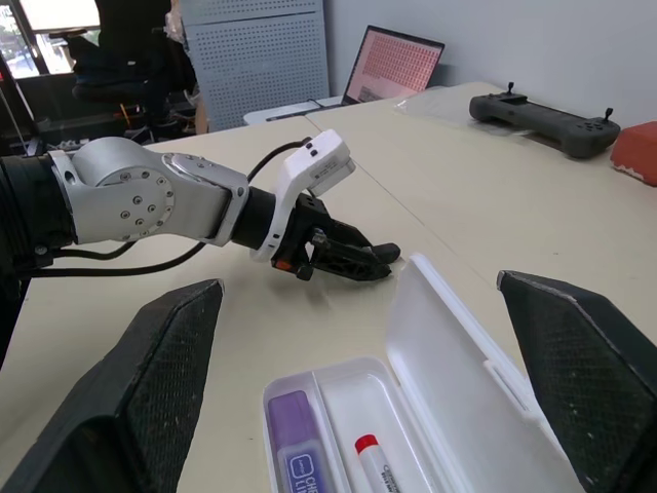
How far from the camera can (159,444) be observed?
0.066 meters

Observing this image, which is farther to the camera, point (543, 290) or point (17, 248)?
point (17, 248)

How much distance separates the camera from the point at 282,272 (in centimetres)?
37.8

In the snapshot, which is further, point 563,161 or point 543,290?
point 563,161

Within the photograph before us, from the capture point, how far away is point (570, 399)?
0.074 metres

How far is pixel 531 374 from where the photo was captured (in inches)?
3.50

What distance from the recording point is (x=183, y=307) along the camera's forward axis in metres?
0.080

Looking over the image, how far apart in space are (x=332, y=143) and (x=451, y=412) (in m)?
0.191

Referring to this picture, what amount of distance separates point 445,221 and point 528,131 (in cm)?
28.9

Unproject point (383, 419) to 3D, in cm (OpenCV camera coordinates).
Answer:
(3.8, 10.9, 25.6)

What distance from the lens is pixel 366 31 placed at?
116.1 centimetres

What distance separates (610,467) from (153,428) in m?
0.073

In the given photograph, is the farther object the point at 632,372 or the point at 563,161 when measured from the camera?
the point at 563,161

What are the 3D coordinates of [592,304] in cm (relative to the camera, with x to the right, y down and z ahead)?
(5.0, 1.1, 7.4)

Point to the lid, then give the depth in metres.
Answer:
[461, 361], 0.198 metres

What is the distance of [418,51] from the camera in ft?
3.187

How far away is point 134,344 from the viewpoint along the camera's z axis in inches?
2.71
